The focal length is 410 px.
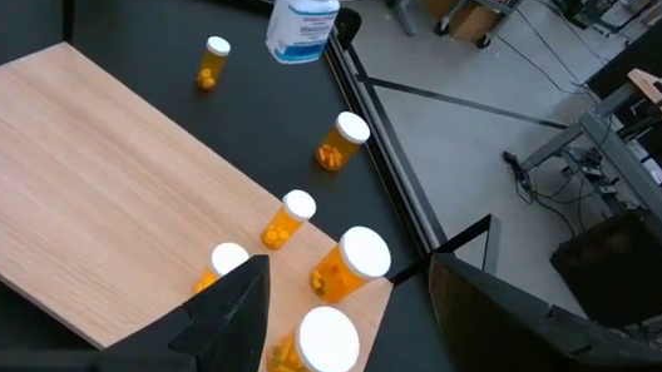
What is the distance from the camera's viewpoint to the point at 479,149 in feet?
8.81

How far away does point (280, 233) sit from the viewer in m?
0.35

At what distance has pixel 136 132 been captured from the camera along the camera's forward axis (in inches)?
14.24

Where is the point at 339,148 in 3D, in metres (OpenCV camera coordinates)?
(0.009, -0.046, 0.508)

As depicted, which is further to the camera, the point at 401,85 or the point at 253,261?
the point at 401,85

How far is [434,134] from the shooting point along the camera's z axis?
8.283 ft

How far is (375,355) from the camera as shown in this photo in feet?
1.33

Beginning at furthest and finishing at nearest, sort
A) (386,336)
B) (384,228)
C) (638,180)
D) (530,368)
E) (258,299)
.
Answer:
(638,180) > (384,228) > (386,336) > (258,299) > (530,368)

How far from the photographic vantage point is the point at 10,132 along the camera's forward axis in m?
0.30

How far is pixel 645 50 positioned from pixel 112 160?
4327 mm

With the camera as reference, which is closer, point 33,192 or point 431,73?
point 33,192

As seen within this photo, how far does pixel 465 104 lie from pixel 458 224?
1.25 m

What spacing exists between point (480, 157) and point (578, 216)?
2.691 ft

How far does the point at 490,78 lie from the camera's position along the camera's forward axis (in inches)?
139.18

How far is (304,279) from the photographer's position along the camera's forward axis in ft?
1.18

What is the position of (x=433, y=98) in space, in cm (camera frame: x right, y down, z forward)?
(68.7, -59.2, 280.0)

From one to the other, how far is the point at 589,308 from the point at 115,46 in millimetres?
2464

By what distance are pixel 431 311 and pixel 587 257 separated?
2.12 meters

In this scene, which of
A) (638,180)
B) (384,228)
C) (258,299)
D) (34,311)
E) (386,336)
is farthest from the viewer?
(638,180)

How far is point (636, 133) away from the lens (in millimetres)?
2851

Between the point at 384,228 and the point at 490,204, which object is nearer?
the point at 384,228

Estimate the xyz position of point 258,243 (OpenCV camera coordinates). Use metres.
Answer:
(-0.065, 0.052, 0.358)

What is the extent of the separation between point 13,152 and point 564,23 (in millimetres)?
6345
